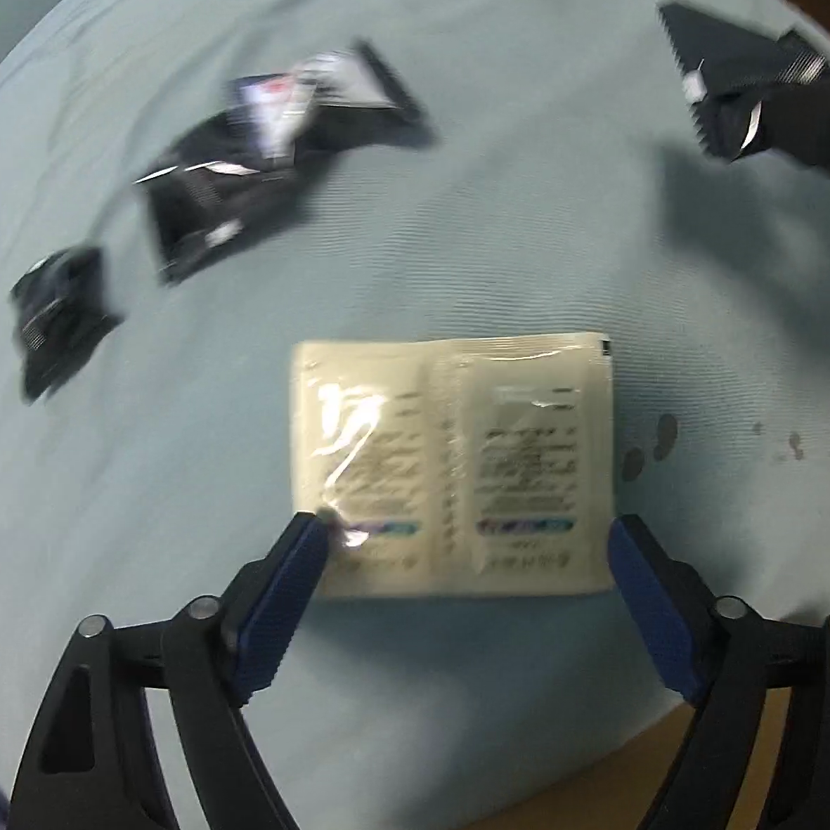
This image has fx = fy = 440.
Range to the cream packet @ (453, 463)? about 11.6 centimeters
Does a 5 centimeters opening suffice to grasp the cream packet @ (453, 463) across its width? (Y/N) N
